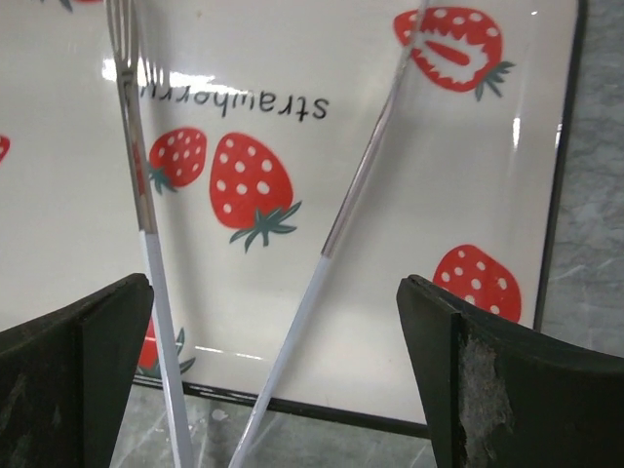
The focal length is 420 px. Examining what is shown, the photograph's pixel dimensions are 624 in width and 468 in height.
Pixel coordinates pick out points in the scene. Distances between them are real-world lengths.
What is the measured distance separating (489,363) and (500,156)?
177 millimetres

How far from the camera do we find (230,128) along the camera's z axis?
0.777 ft

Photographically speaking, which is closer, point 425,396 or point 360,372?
point 425,396

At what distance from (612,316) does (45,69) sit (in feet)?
1.141

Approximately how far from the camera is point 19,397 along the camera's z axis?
0.249 ft

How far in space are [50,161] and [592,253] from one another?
310 millimetres

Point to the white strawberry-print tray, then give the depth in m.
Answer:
(453, 136), 0.233 m

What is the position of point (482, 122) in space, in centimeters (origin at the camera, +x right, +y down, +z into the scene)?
(9.2, -6.0, 23.3)

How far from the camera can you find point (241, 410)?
23.6 centimetres

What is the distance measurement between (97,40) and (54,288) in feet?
0.483

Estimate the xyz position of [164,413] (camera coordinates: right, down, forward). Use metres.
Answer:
(-0.084, 0.103, 0.236)

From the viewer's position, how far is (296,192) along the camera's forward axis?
0.237 meters

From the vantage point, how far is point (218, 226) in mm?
238

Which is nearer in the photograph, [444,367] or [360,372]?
[444,367]

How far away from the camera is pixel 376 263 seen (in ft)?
0.773

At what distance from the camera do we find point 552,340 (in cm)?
8.8

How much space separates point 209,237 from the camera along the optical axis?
0.238 metres
